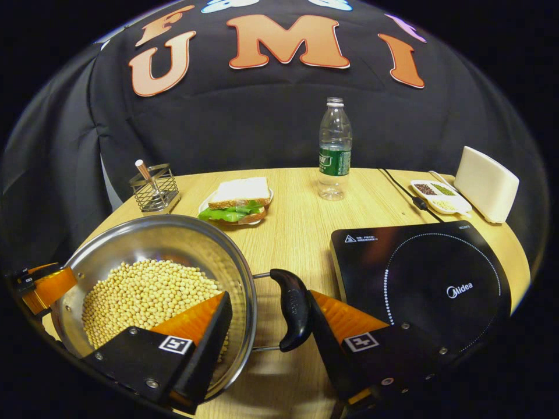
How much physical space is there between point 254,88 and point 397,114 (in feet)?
1.502

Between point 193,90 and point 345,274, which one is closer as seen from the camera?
point 345,274

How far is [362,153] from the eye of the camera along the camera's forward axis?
0.533 m

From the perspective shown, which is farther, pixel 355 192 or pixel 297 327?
pixel 355 192

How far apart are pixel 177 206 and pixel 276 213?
0.237m

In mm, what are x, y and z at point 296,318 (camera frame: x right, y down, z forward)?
(13, 82, 105)

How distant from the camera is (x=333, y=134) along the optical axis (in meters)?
0.299

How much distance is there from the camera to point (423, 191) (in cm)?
35.6

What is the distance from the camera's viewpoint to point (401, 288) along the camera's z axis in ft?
0.455

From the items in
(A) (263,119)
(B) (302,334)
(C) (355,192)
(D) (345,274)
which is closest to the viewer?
(B) (302,334)

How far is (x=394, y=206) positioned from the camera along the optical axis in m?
0.339

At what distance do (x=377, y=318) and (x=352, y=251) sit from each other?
90mm

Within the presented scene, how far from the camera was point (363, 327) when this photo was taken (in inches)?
3.05

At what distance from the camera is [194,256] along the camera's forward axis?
226 millimetres

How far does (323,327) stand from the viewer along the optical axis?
87 millimetres

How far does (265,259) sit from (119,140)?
0.824 meters

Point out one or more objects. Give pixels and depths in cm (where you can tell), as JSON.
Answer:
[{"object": "pot", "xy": [154, 273], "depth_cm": 21.2}, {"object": "induction cooktop", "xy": [421, 285]}, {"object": "wooden table", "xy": [294, 227], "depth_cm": 31.9}]

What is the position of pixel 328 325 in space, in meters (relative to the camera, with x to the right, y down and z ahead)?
(0.031, 0.077, 0.087)
